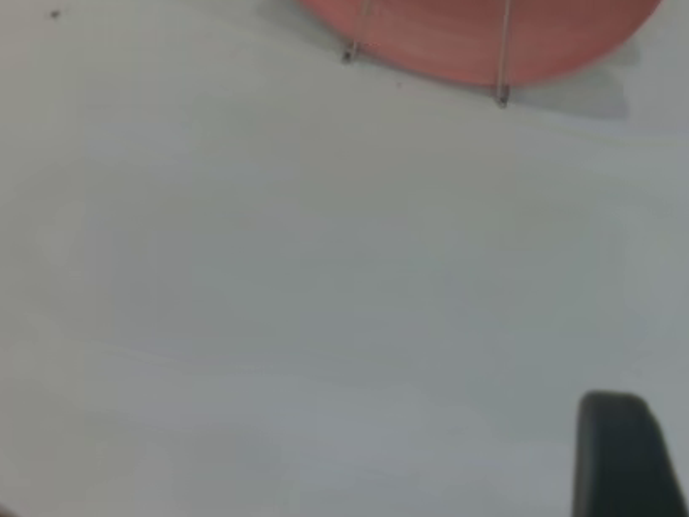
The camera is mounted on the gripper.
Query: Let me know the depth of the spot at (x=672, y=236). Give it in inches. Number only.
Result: 19.4
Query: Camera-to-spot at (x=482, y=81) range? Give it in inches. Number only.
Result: 20.6
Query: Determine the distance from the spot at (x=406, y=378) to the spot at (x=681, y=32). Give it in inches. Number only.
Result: 10.3
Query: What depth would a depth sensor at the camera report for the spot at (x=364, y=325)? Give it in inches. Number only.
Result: 18.2
